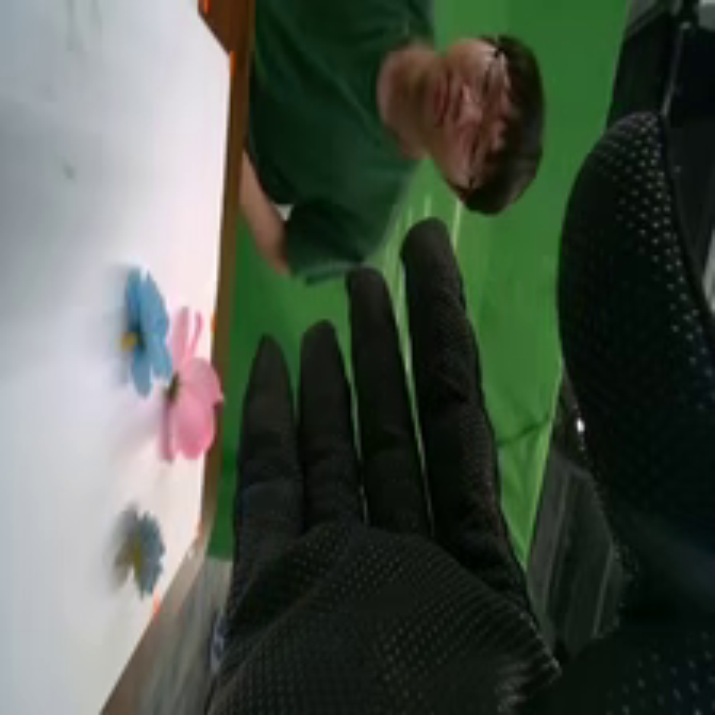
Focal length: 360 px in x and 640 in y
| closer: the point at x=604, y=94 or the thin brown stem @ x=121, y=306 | Not in this picture. |
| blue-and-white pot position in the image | Not in the image. |
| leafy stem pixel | Not in this picture. |
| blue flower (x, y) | x=148, y=330 |
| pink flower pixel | x=193, y=391 |
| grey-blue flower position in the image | x=142, y=550 |
